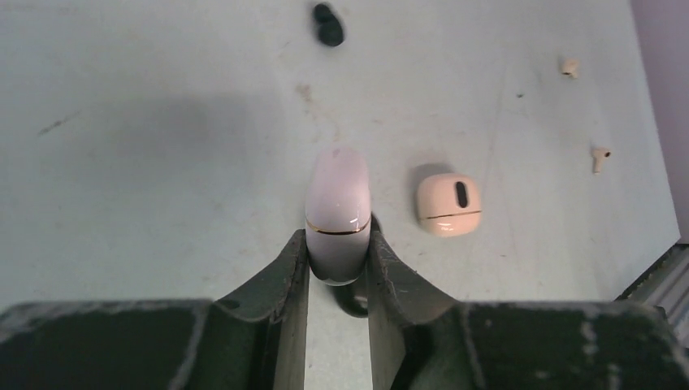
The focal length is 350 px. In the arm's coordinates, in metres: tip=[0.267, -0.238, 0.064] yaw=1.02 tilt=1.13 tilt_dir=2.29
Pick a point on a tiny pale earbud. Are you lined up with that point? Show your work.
Tiny pale earbud: pixel (601, 152)
Spot straight below the gripper: (288, 240)
Offset right in the picture ≈ 0.385 m
Offset up in the picture ≈ 0.107 m
Picture right, in the arm's axes = (cos(yaw), sin(yaw)) = (cos(1.02), sin(1.02)) = (0.523, 0.852)
Picture up, in the arm's axes = (-sin(yaw), cos(yaw)) = (-0.852, 0.523)
Move = offset right * picture right + offset up * picture up = 0.385 * (0.523, 0.852) + 0.107 * (-0.852, 0.523) = (0.110, 0.384) m
New position = tip + move = (0.267, -0.238) + (0.110, 0.384) = (0.377, 0.146) m
Distance to move = sqrt(0.110^2 + 0.384^2) = 0.399 m
Lined up (within 0.02 m)? 0.399 >= 0.02, so no
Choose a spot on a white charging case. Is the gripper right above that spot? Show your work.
White charging case: pixel (338, 195)
Spot straight below the gripper: (288, 240)
Offset right in the picture ≈ -0.020 m (measured in the arm's xy plane; from this camera angle, the point appears right of the landing spot)
Offset up in the picture ≈ 0.012 m
Picture right, in the arm's axes = (cos(yaw), sin(yaw)) = (cos(1.02), sin(1.02)) = (0.523, 0.852)
Picture up, in the arm's axes = (-sin(yaw), cos(yaw)) = (-0.852, 0.523)
Move = offset right * picture right + offset up * picture up = -0.020 * (0.523, 0.852) + 0.012 * (-0.852, 0.523) = (-0.021, -0.011) m
New position = tip + move = (0.267, -0.238) + (-0.021, -0.011) = (0.246, -0.249) m
Distance to move = sqrt((-0.021)^2 + (-0.011)^2) = 0.024 m
Lined up (within 0.02 m)? 0.024 >= 0.02, so no
